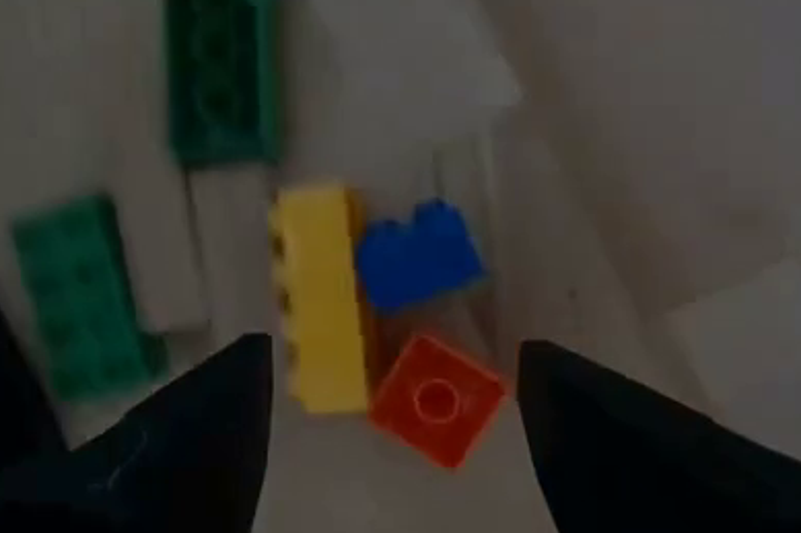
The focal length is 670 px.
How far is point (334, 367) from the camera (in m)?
0.191
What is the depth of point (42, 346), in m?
0.218
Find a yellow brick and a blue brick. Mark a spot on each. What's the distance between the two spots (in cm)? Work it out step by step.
Yellow brick: at (318, 295), depth ≈ 19.1 cm
Blue brick: at (416, 256), depth ≈ 18.6 cm
Offset in the image plane ≈ 3.0 cm
Depth offset = 19.1 − 18.6 = 0.5 cm
Total distance = √(offset in the image plane² + depth offset²) = √(3.0² + 0.5²) = 3.0 cm
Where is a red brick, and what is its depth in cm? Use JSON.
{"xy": [437, 396], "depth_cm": 19.5}
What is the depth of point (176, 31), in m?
0.205
